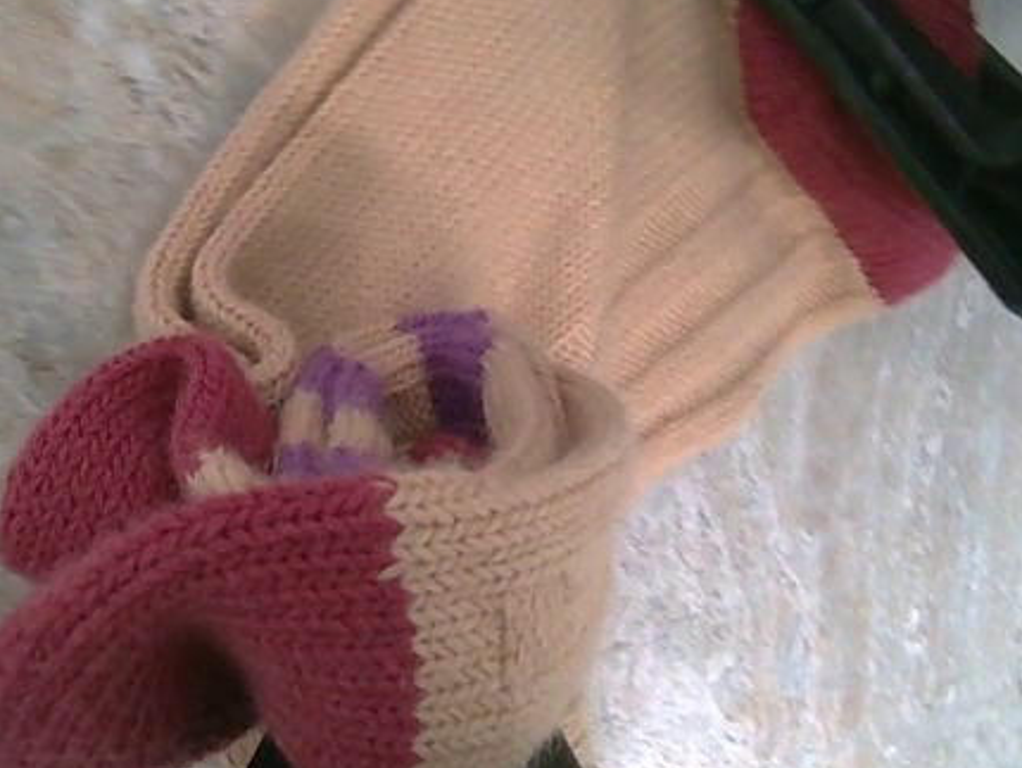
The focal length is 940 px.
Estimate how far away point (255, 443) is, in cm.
8.6
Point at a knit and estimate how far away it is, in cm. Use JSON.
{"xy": [362, 569], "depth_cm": 6.6}
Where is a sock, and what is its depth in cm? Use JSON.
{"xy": [543, 124], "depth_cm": 12.0}
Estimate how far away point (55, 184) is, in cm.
9.8
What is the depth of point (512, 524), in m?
0.07
